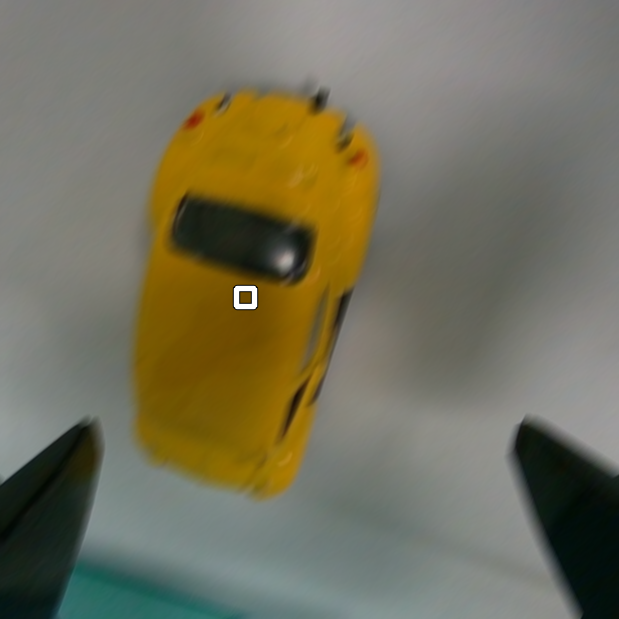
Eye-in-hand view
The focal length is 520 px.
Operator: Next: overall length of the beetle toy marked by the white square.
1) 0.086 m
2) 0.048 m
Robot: 1
